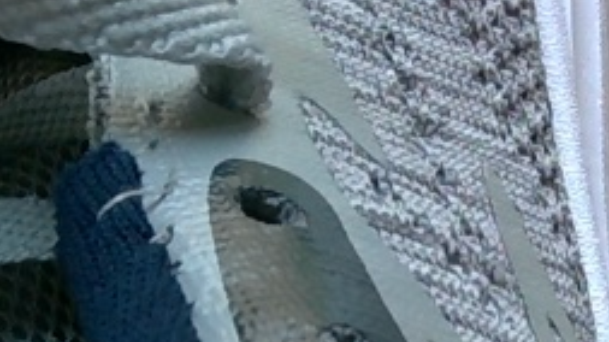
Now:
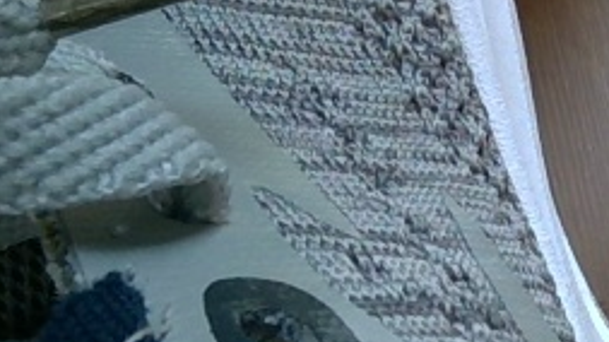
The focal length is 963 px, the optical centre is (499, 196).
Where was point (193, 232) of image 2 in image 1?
moved
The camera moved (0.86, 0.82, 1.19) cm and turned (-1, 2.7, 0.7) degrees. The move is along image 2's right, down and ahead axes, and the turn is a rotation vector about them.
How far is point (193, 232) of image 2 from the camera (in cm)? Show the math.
Match in image 1: it moved, so can't triangulate
Estimated depth ≈ 7.4 cm
